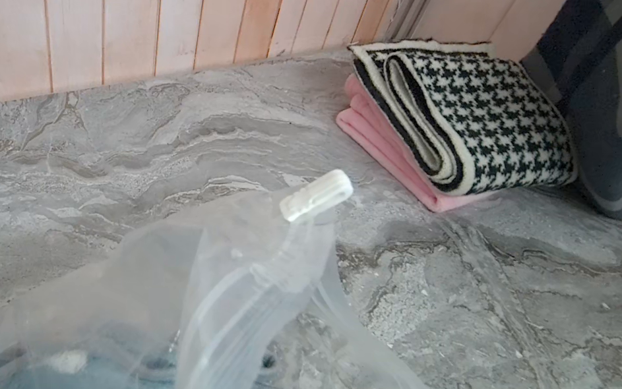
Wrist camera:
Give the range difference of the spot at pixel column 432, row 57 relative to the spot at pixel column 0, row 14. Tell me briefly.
Something like 18.5 cm.
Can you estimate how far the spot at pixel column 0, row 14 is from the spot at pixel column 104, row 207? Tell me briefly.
Roughly 23.0 cm.
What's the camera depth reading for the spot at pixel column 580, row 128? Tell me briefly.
The camera is 60.3 cm from the spot at pixel column 580, row 128.
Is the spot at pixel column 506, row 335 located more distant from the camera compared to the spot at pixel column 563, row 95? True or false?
false
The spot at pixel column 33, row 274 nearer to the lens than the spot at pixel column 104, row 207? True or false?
true
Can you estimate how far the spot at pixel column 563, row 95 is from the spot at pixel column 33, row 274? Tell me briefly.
They're about 60.5 cm apart.
